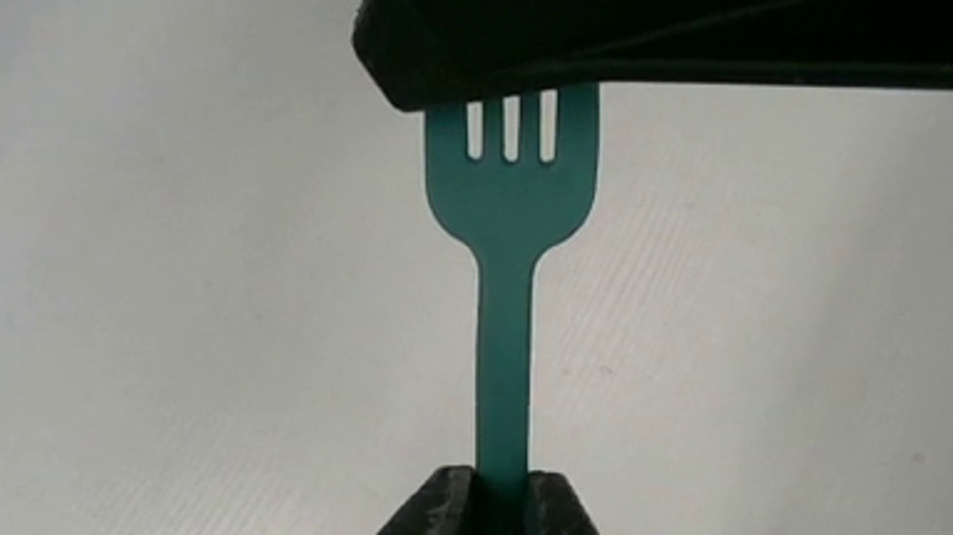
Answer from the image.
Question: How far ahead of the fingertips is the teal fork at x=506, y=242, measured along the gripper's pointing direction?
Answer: Approx. 1.4 centimeters

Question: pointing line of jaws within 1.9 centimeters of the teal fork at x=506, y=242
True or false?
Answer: False

